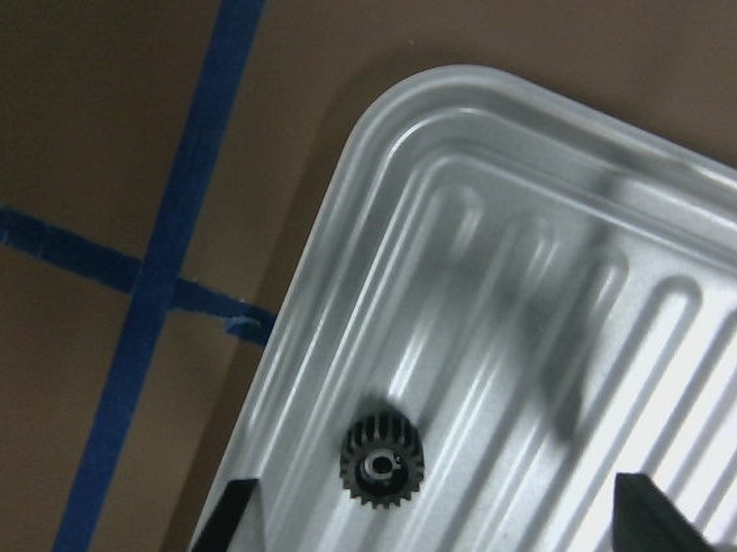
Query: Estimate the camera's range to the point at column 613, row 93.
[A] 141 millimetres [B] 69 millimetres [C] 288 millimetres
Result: [A] 141 millimetres
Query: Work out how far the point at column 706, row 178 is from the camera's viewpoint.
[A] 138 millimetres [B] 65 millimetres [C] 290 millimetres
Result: [A] 138 millimetres
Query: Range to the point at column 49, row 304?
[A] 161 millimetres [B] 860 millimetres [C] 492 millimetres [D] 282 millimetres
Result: [A] 161 millimetres
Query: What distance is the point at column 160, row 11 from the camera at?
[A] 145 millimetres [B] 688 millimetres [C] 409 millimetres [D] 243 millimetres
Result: [A] 145 millimetres
